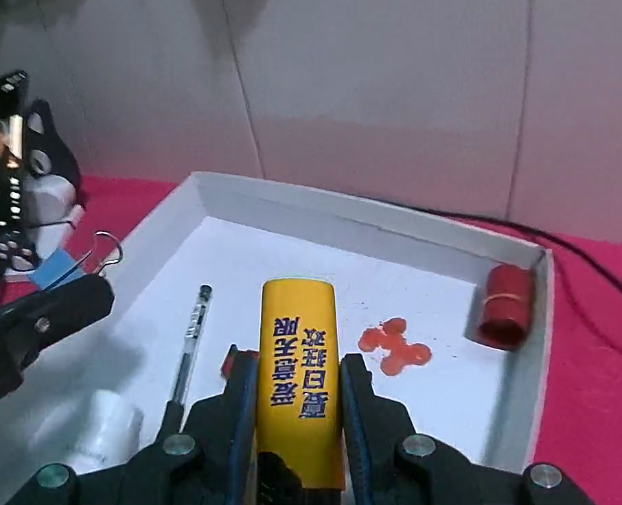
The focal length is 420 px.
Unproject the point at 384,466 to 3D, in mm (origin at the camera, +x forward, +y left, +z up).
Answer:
(72, -14, -40)

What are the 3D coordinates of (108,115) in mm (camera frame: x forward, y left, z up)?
(348, 187, 128)

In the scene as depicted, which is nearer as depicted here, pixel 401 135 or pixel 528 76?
pixel 528 76

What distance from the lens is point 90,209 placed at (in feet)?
1.219

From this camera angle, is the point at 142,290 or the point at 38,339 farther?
the point at 142,290

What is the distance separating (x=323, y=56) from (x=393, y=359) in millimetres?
192

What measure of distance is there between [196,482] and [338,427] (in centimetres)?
4.3

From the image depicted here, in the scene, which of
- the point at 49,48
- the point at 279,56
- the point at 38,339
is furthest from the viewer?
the point at 49,48

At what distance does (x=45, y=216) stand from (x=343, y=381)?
1.162 ft

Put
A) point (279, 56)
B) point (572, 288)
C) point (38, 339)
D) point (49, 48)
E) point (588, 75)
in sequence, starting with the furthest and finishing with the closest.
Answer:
1. point (49, 48)
2. point (279, 56)
3. point (572, 288)
4. point (588, 75)
5. point (38, 339)

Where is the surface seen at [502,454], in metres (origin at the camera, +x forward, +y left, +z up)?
(0.166, -0.090, -0.093)

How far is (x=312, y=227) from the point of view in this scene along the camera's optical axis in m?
0.287

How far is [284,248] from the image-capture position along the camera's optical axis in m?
0.295

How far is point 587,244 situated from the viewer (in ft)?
0.877

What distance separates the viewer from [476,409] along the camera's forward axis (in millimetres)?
196

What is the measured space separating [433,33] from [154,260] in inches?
9.35

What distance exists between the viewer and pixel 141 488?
60mm

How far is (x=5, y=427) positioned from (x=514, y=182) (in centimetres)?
36.4

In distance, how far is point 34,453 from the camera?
0.638 ft

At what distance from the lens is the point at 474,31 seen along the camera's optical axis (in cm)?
21.2

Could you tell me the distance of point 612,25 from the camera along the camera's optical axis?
173 millimetres

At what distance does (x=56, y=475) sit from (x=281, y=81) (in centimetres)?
27.2

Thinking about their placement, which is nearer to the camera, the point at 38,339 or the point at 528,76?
the point at 38,339
